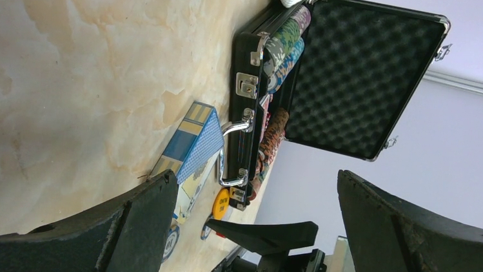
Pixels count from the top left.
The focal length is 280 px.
Say whether the arm needs to shift left or right to align with the case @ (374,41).
Answer:
right
What's the distance from my viewpoint to the case (inches)? A rough figure will do. Leave out the unit.
Answer:
18
